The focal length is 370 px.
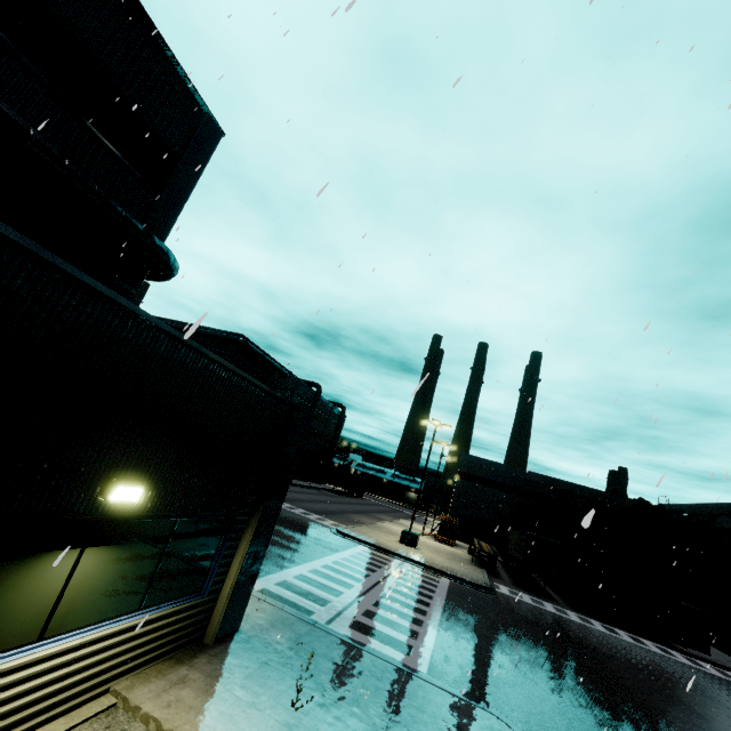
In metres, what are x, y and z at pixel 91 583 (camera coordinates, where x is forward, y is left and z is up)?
(4.89, 3.66, -2.91)

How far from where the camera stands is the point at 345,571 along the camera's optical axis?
54.3 feet

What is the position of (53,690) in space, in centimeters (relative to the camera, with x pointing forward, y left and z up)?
(455, 389, -405)

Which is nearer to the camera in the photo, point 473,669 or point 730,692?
point 473,669

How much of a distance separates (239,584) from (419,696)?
4521mm

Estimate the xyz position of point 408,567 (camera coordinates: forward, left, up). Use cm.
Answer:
(2198, -258, -1213)

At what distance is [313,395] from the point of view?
63250 millimetres

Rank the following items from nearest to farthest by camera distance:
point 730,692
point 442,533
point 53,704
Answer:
1. point 53,704
2. point 730,692
3. point 442,533

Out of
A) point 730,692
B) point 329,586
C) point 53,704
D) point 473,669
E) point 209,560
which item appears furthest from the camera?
point 730,692

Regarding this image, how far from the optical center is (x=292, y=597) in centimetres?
1159

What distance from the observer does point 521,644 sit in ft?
46.9

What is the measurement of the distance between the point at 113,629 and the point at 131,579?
2.05 feet

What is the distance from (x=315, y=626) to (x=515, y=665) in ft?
24.2

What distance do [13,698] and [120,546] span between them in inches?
65.9

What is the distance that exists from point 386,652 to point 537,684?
5075mm

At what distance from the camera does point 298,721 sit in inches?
232

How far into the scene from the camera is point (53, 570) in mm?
4387

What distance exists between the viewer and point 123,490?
4.71 meters

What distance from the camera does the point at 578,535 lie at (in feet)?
104

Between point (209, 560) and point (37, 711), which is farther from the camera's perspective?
point (209, 560)

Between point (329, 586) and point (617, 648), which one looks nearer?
point (329, 586)

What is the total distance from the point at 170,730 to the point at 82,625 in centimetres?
187

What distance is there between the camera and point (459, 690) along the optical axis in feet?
30.0
